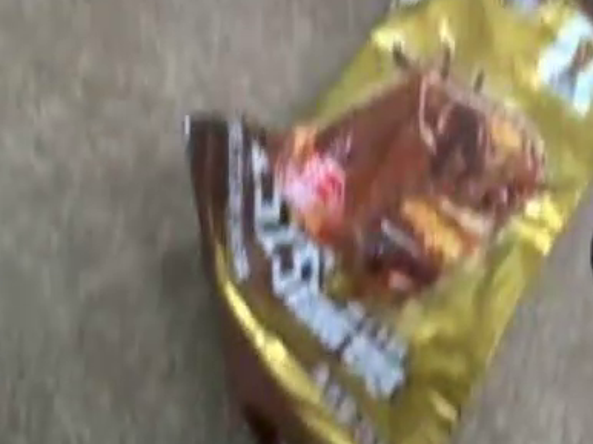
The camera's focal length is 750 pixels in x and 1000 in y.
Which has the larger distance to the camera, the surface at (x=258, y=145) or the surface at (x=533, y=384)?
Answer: The surface at (x=533, y=384).
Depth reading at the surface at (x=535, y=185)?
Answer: 22.2 cm.
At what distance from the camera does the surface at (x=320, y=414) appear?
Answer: 16.0 cm.
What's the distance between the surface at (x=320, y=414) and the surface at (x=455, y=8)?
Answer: 11.5 cm.
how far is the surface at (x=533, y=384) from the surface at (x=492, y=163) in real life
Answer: 4.7 cm.
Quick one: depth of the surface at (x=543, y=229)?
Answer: 21.9 cm.
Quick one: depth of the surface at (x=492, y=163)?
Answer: 21.4 cm.
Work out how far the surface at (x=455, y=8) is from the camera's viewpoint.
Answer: 23.2 cm.
